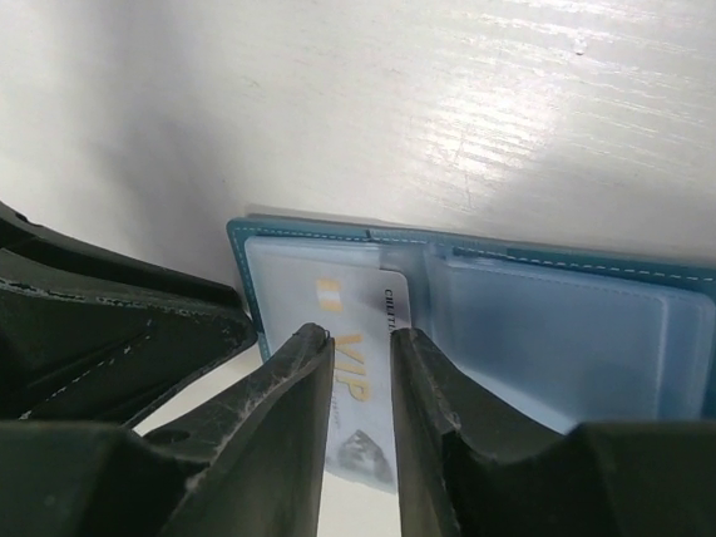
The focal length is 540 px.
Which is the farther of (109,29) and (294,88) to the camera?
(109,29)

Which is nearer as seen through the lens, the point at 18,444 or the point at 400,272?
the point at 18,444

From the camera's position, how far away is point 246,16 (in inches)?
6.28

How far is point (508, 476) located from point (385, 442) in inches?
5.85

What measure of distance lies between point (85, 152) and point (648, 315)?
0.755ft

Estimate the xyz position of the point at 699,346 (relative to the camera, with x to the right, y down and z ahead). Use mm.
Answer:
(75, 17, 116)

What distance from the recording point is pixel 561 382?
0.450ft

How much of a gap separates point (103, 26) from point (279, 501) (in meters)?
0.190

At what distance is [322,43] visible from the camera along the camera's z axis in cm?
14.8

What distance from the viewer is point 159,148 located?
0.209 m

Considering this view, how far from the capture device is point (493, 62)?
12.4 centimetres

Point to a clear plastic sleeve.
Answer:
[582, 326]

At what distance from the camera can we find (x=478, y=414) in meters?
0.083

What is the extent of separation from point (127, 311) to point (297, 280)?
0.056m

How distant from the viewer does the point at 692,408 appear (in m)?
0.121

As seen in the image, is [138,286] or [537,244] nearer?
[537,244]

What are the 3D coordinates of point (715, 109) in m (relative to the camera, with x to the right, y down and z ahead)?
(0.070, -0.031, 0.103)

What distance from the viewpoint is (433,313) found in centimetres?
15.4
